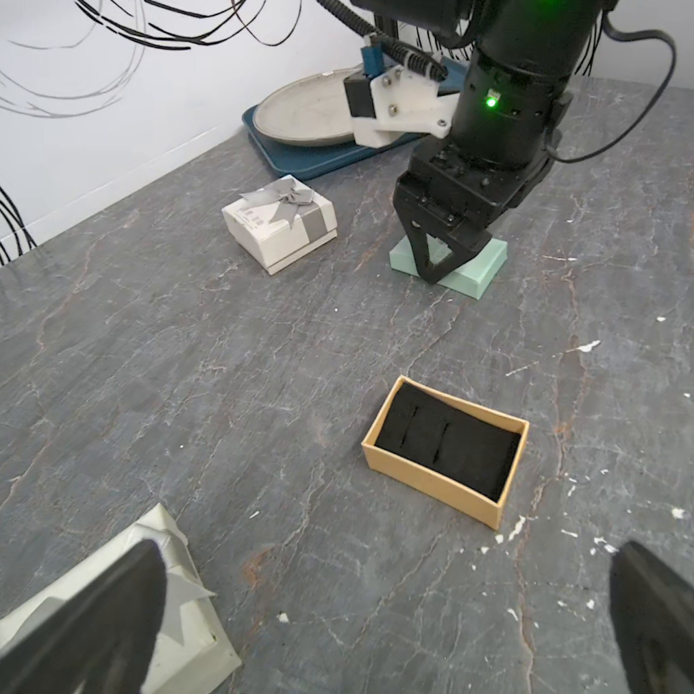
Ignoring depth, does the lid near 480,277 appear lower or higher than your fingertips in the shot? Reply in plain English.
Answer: The lid near 480,277 is higher in the shot.
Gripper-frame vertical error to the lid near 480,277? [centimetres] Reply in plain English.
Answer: The up/down offset of the lid near 480,277 from the tool axis, in the gripper frame, is 6 cm down.
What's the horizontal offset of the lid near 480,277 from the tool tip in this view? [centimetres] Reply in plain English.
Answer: The arm's lateral step to align the jaws with the lid near 480,277 is 7 cm to the right.
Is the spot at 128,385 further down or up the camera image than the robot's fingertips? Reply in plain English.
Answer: In the camera image, the spot at 128,385 appears further up.
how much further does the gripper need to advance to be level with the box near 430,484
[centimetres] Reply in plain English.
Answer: Along the gripper's pointing direction, the box near 430,484 lies ahead of the fingertips by 11 cm.
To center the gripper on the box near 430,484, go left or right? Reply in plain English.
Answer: For alignment with the box near 430,484, the direction of travel is right.
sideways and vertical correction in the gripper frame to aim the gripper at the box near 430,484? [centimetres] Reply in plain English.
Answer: In the tool frame, pointing the fingers straight at the box near 430,484 calls for a shift of 2 cm to the right and 10 cm down.
